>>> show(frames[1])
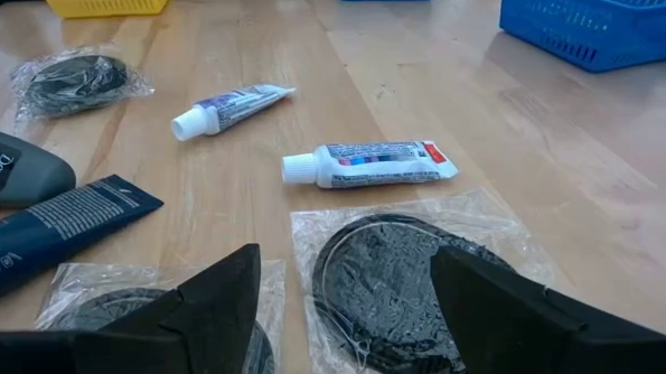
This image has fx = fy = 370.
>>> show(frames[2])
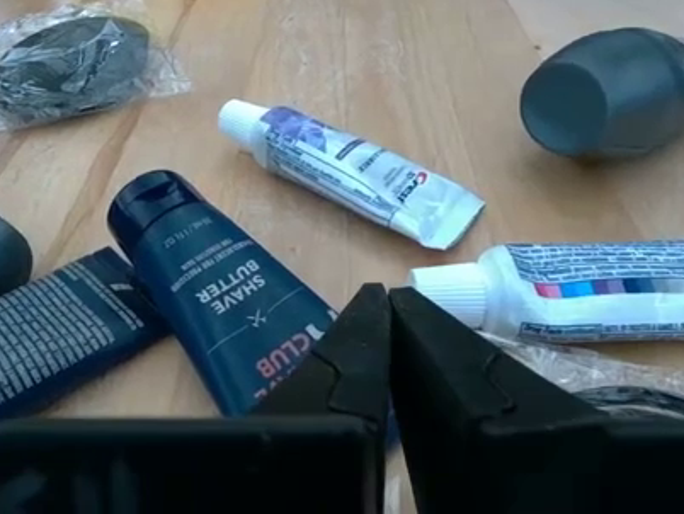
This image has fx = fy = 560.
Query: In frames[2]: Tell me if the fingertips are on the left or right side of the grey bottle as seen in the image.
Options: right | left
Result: left
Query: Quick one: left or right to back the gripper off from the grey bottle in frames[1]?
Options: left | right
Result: right
